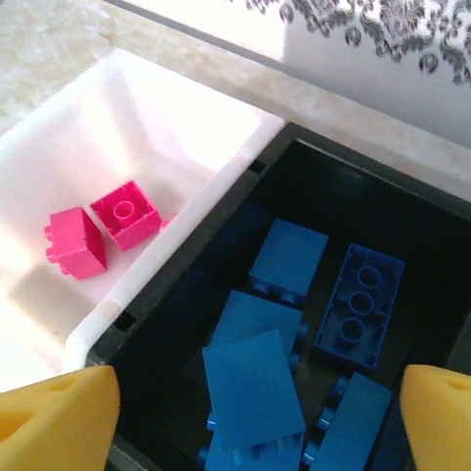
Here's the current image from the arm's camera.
[request] For a person standing opposite the camera and facing it, which side of the pink brick at (78, 250) is the long blue brick at (354, 424) on from their point of view, left or right?
[reply] left
[request] If a robot told to pick up whichever of the long blue brick at (354, 424) or the pink brick at (78, 250) is on the right grabbed the wrong one, which did it grab?
[reply] the pink brick
